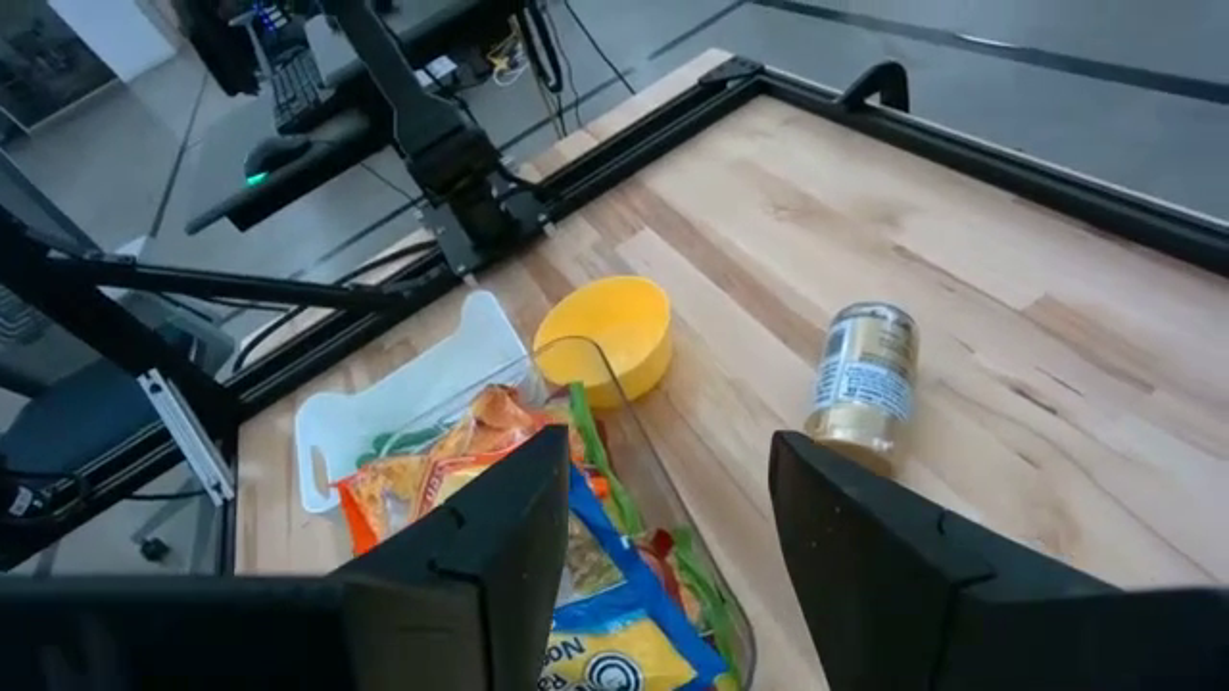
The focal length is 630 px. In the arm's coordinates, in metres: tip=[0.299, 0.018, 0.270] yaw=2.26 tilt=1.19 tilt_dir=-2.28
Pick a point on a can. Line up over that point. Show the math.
Can: pixel (859, 377)
Where the gripper would land: below the image
Offset right in the image ≈ 0.056 m
Offset up in the image ≈ 0.191 m
Image right, in the arm's axes = (cos(yaw), sin(yaw)) = (cos(2.26), sin(2.26)) = (-0.636, 0.772)
Image up, in the arm's axes = (-sin(yaw), cos(yaw)) = (-0.772, -0.636)
Move = offset right · image right + offset up · image up = 0.056 · (-0.636, 0.772) + 0.191 · (-0.772, -0.636) = (-0.183, -0.078) m
Target = tip + move = (0.299, 0.018) + (-0.183, -0.078) = (0.116, -0.060) m
Length of the move = √((-0.183)² + (-0.078)²) = 0.199 m
Lined up already (within 0.02 m)? 0.199 ≥ 0.02, so no
